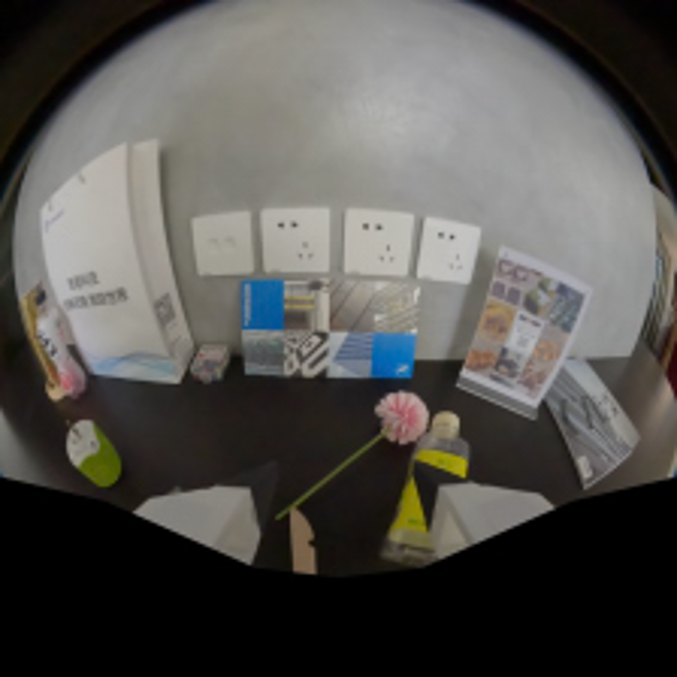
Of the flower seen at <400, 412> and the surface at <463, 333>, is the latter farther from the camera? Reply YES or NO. YES
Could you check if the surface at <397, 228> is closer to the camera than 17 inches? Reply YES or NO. YES
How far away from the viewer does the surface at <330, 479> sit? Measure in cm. 25.1
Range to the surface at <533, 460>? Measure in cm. 24.9
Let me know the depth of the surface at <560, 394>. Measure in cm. 33.6
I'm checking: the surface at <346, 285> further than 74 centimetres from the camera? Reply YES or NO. NO
